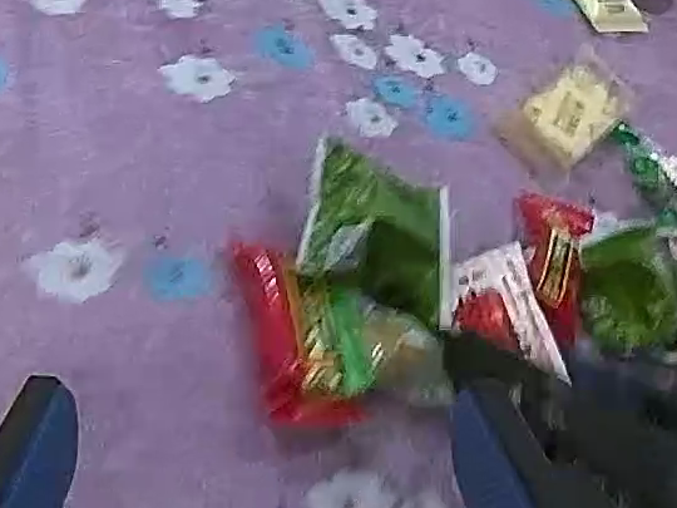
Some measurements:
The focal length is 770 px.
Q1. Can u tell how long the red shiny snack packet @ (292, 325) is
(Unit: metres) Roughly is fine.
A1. 0.06 metres

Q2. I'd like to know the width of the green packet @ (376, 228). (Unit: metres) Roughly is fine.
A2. 0.05 metres

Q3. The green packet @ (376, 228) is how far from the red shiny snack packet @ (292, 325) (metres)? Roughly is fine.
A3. 0.04 metres

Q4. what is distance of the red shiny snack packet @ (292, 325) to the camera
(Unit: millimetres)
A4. 221 millimetres

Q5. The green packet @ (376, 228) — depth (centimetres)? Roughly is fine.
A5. 24 centimetres

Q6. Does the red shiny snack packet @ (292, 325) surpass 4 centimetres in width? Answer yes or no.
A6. no

